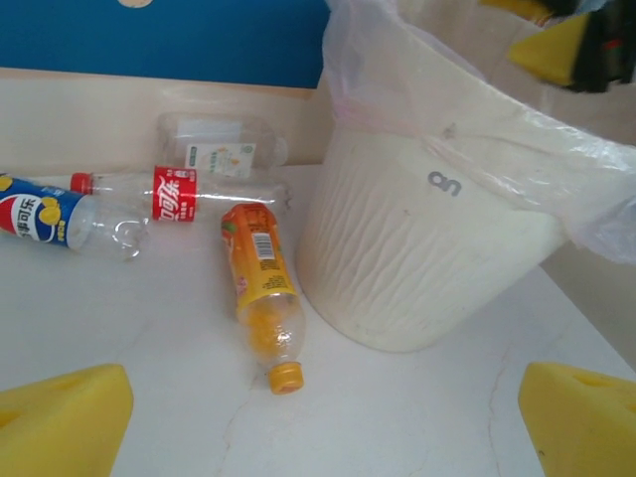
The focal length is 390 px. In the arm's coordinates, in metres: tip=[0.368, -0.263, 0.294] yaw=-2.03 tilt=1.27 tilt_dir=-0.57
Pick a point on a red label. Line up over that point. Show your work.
Red label: at (175, 184)
Where the gripper would land: below the picture
Offset right in the picture ~ -0.100 m
Offset up in the picture ~ 0.305 m
Picture right, in the arm's axes = (cos(yaw), sin(yaw)) = (cos(-2.03), sin(-2.03)) = (-0.443, -0.896)
Picture up, in the arm's axes = (-sin(yaw), cos(yaw)) = (0.896, -0.443)
Move = offset right * picture right + offset up * picture up = -0.100 * (-0.443, -0.896) + 0.305 * (0.896, -0.443) = (0.318, -0.046) m
New position = tip + move = (0.368, -0.263) + (0.318, -0.046) = (0.686, -0.309) m
Length of the move = sqrt(0.318**2 + (-0.046)**2) = 0.321 m
Lined up before moving (within 0.02 m)? 0.321 >= 0.02, so no
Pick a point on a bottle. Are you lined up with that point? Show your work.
Bottle: at (270, 317)
Where the gripper would land: below the picture
Offset right in the picture ~ 0.023 m
Offset up in the picture ~ 0.169 m
Picture right, in the arm's axes = (cos(yaw), sin(yaw)) = (cos(-2.03), sin(-2.03)) = (-0.443, -0.896)
Picture up, in the arm's axes = (-sin(yaw), cos(yaw)) = (0.896, -0.443)
Move = offset right * picture right + offset up * picture up = 0.023 * (-0.443, -0.896) + 0.169 * (0.896, -0.443) = (0.141, -0.095) m
New position = tip + move = (0.368, -0.263) + (0.141, -0.095) = (0.509, -0.358) m
Length of the move = sqrt(0.141**2 + (-0.095)**2) = 0.170 m
Lined up (within 0.02 m)? 0.170 >= 0.02, so no
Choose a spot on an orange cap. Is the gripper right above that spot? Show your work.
Orange cap: at (285, 380)
Where the gripper would land: below the picture
Offset right in the picture ~ 0.042 m
Offset up in the picture ~ 0.113 m
Picture right, in the arm's axes = (cos(yaw), sin(yaw)) = (cos(-2.03), sin(-2.03)) = (-0.443, -0.896)
Picture up, in the arm's axes = (-sin(yaw), cos(yaw)) = (0.896, -0.443)
Move = offset right * picture right + offset up * picture up = 0.042 * (-0.443, -0.896) + 0.113 * (0.896, -0.443) = (0.083, -0.088) m
New position = tip + move = (0.368, -0.263) + (0.083, -0.088) = (0.451, -0.351) m
Length of the move = sqrt(0.083**2 + (-0.088)**2) = 0.121 m
Lined up (within 0.02 m)? 0.121 >= 0.02, so no
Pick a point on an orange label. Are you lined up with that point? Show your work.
Orange label: at (250, 228)
Where the gripper would land: below the picture
Offset right in the picture ~ -0.011 m
Offset up in the picture ~ 0.263 m
Picture right, in the arm's axes = (cos(yaw), sin(yaw)) = (cos(-2.03), sin(-2.03)) = (-0.443, -0.896)
Picture up, in the arm's axes = (-sin(yaw), cos(yaw)) = (0.896, -0.443)
Move = offset right * picture right + offset up * picture up = -0.011 * (-0.443, -0.896) + 0.263 * (0.896, -0.443) = (0.241, -0.107) m
New position = tip + move = (0.368, -0.263) + (0.241, -0.107) = (0.609, -0.370) m
Length of the move = sqrt(0.241**2 + (-0.107)**2) = 0.264 m
Lined up (within 0.02 m)? 0.264 >= 0.02, so no
